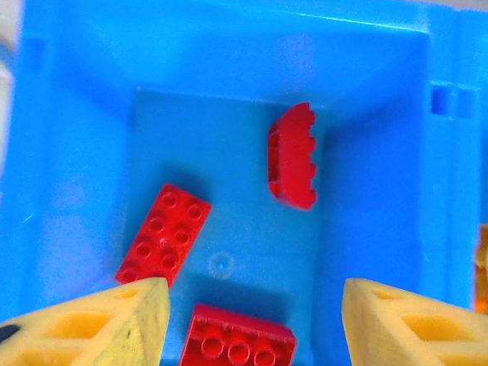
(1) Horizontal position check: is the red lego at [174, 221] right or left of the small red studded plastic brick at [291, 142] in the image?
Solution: left
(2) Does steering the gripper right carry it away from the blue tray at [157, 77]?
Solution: yes
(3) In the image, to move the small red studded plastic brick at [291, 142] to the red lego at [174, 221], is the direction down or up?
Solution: down
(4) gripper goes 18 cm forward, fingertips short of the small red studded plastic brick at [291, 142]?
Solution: no
